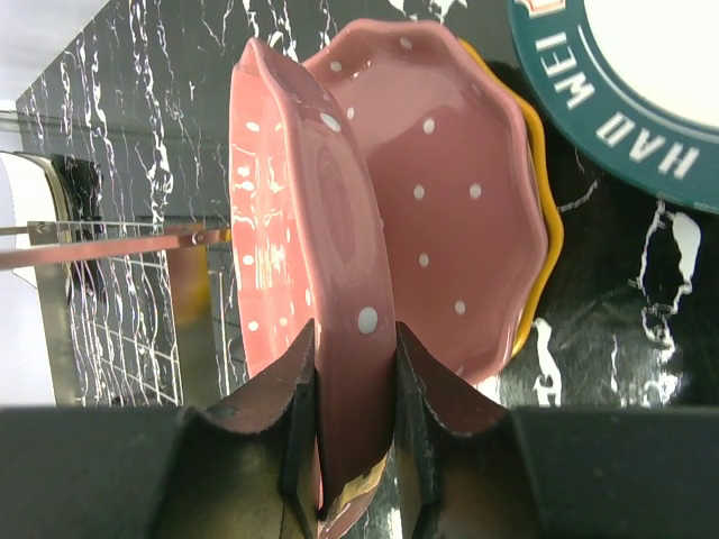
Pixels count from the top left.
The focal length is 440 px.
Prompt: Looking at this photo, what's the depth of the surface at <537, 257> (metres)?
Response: 0.164 metres from the camera.

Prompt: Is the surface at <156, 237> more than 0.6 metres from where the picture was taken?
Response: no

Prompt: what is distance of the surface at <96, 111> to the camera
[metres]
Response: 0.538 metres.

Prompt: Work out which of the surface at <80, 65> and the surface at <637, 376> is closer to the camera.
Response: The surface at <637, 376>.

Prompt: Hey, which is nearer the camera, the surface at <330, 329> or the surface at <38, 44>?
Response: It looks like the surface at <330, 329> is nearer.

